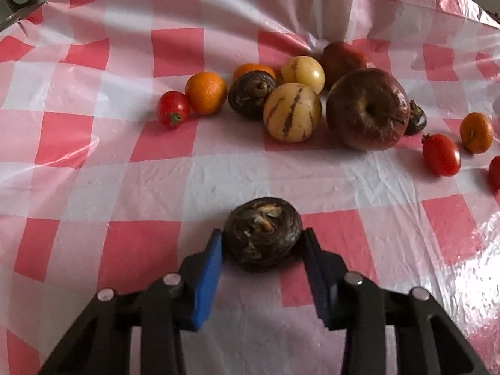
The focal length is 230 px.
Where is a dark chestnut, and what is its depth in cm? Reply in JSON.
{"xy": [263, 233], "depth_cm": 10.8}
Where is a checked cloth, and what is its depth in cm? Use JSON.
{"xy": [76, 194], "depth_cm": 14.7}
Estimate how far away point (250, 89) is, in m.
0.176
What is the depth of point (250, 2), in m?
0.179
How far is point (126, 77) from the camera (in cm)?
19.3
